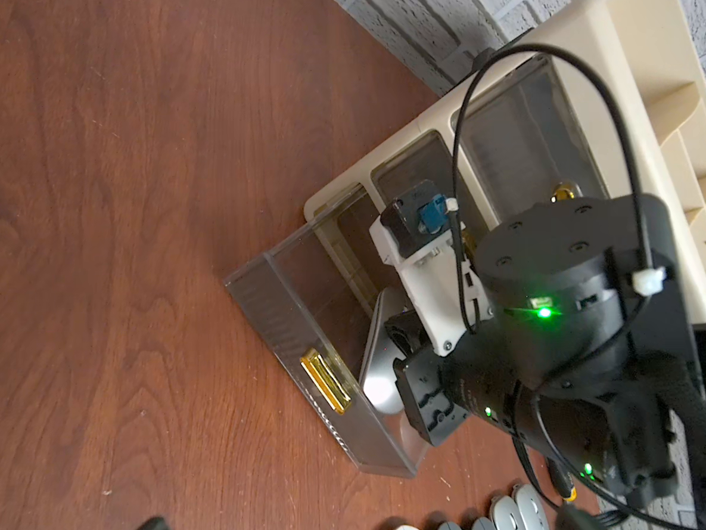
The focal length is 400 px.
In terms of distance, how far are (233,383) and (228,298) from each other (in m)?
0.058

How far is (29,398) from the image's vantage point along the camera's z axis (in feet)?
0.688

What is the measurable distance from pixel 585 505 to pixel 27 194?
2.576ft

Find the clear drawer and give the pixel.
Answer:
(279,325)

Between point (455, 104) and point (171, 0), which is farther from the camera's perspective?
point (171, 0)

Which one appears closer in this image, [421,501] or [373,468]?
[373,468]

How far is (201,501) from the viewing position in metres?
0.245

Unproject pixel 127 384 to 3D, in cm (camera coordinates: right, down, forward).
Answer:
(-13.4, 6.8, 24.0)

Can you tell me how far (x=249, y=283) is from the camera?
27.6cm

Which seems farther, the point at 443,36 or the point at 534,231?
the point at 443,36

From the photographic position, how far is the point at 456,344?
0.839ft

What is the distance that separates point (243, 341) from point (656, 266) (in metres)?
0.252

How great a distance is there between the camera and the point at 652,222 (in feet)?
0.482

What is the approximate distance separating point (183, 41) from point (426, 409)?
1.072 ft

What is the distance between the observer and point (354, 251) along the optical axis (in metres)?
0.385

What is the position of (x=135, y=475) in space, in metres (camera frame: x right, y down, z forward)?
(-0.125, 0.114, 0.228)

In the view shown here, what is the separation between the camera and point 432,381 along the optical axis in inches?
10.25

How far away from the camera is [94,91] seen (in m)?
0.281
